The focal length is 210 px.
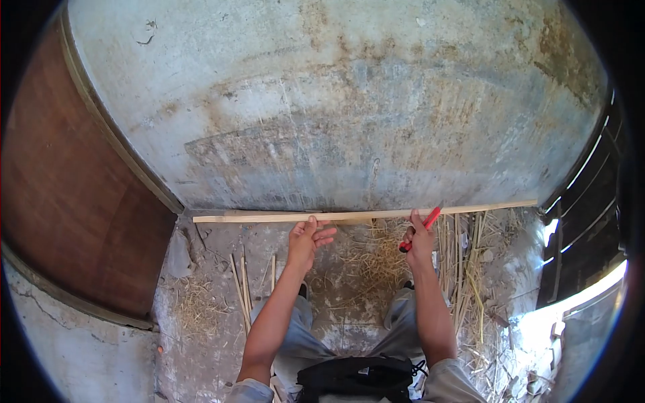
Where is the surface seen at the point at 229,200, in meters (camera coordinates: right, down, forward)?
(-0.501, -0.007, 1.132)

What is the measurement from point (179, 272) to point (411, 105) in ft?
4.624

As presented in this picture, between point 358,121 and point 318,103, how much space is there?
15.1 cm

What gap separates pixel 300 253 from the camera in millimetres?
443

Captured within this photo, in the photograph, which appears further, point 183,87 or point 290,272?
point 183,87

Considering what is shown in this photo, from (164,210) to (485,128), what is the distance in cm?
178.1

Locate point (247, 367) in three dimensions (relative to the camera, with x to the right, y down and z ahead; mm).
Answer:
(-142, 344, 311)

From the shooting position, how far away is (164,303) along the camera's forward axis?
906 mm

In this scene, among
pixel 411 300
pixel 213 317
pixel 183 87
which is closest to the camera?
pixel 411 300

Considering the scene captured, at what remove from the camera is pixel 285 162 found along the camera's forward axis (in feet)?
2.837

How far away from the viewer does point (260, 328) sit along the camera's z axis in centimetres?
37.3

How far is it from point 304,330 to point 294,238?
24.8cm

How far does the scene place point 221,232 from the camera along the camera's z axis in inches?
45.16

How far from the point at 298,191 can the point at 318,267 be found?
0.385 m

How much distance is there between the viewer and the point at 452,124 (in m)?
0.598

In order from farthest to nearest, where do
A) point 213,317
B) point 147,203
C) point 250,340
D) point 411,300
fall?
1. point 147,203
2. point 213,317
3. point 411,300
4. point 250,340

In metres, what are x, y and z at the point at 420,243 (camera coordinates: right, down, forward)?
(0.229, 0.091, 0.405)

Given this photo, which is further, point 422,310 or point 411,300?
point 411,300

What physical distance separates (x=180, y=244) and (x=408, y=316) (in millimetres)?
1219

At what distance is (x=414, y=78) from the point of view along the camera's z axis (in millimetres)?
498

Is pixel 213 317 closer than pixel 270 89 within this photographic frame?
No

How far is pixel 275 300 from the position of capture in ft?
1.304

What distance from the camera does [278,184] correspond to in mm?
987
